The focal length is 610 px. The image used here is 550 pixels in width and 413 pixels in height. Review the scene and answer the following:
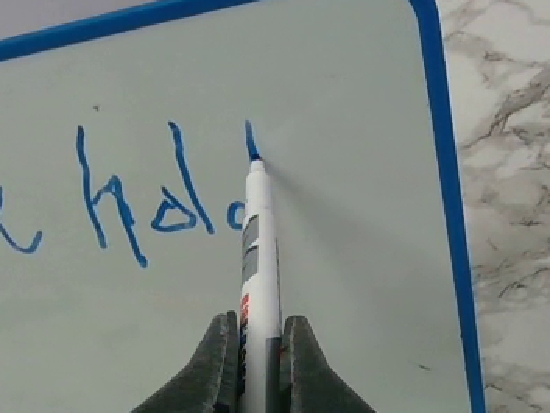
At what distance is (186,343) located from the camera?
253 millimetres

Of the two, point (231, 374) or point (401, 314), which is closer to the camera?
point (231, 374)

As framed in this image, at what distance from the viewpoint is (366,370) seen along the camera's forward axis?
0.779ft

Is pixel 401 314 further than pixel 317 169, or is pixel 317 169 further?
pixel 401 314

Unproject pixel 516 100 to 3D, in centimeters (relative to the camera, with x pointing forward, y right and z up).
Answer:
(39.0, 15.4, 6.7)

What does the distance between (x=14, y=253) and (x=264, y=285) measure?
0.145 m

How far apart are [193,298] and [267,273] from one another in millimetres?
96

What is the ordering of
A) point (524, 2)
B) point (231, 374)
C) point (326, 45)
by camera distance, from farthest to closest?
point (524, 2) > point (326, 45) > point (231, 374)

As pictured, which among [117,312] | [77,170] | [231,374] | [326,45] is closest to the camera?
[231,374]

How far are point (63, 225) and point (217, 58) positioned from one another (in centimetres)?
9.5

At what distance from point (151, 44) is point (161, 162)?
40 mm

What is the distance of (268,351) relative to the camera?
0.122 m

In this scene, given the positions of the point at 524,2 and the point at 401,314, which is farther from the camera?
the point at 524,2

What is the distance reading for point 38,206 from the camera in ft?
0.758

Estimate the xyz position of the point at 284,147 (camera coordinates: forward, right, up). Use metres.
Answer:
(0.194, 0.003, 0.018)

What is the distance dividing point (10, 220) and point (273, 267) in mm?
133

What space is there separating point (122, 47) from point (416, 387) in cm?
16.4

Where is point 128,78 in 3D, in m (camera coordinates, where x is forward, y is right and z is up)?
(0.194, -0.045, 0.039)

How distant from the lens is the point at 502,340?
30.4 centimetres

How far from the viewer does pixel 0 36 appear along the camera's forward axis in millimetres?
554

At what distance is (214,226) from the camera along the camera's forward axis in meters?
0.217

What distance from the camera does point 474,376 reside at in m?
0.227

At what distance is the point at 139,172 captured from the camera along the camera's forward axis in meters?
0.212
